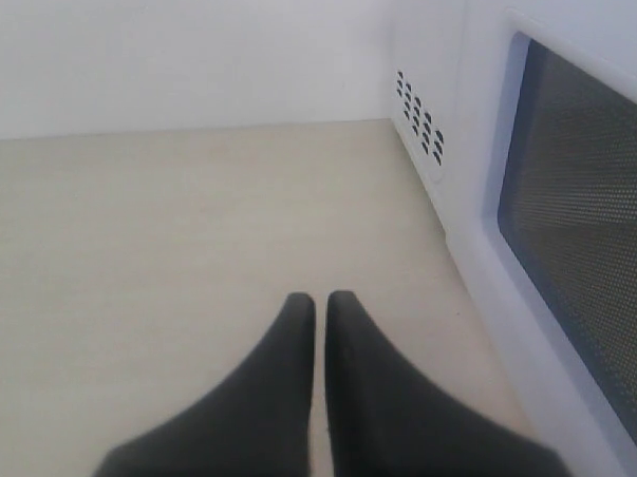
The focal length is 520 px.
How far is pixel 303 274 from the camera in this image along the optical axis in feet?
1.380

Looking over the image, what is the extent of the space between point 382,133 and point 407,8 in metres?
0.164

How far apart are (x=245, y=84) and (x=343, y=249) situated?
0.267 metres

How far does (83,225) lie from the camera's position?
49.1 centimetres

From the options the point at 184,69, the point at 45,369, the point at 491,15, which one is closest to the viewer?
the point at 491,15

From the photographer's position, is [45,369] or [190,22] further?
[190,22]

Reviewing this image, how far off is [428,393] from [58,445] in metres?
0.301

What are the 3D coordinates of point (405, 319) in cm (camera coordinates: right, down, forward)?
(6.2, 5.8, 37.7)

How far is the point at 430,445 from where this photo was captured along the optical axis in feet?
0.193

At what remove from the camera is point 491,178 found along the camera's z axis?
13.26 inches

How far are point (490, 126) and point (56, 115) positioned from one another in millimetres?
515

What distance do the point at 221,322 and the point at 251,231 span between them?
112 mm

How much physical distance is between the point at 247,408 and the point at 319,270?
35.5cm

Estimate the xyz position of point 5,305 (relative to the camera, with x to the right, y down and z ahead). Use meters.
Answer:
(-0.238, 0.051, 0.406)

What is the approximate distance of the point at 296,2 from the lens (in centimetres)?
54.2

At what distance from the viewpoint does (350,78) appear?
23.74 inches

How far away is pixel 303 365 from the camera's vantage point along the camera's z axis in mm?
85

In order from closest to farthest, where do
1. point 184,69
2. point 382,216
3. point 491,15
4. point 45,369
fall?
point 491,15, point 45,369, point 382,216, point 184,69

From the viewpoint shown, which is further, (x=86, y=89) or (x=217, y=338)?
(x=86, y=89)

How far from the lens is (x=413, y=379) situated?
0.081 m

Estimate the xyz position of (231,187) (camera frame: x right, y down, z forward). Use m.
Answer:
(-0.090, -0.053, 0.537)

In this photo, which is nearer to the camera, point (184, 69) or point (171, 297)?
point (171, 297)

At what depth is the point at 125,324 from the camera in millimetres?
384
